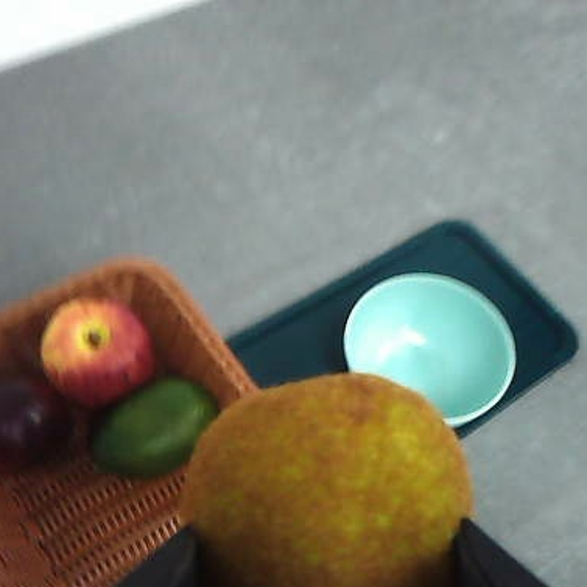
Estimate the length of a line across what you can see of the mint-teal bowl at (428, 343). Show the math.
True size: about 12.3 cm
Edges: (359, 299), (511, 384)
Size in pixels = sqrt((511 - 359)^2 + (384 - 299)^2) = 174 px
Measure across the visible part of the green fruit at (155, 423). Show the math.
True size: about 7.0 cm
Edges: (122, 474), (184, 381)
Size in pixels = sqrt((184 - 122)^2 + (474 - 381)^2) = 112 px
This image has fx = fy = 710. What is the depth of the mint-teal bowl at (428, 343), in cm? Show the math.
Depth = focal length * true size / size in pixels = 710 * 12.3 / 174 = 50.2 cm
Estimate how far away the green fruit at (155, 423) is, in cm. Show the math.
Depth = focal length * true size / size in pixels = 710 * 7.0 / 112 = 44.4 cm
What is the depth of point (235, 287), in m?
0.572
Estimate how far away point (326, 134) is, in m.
0.664
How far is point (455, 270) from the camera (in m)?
0.600
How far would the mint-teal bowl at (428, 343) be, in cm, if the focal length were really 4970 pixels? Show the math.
Depth = focal length * true size / size in pixels = 4970 * 12.3 / 174 = 351.3 cm
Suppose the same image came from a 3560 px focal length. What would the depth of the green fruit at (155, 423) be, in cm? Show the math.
Depth = focal length * true size / size in pixels = 3560 * 7.0 / 112 = 222.5 cm
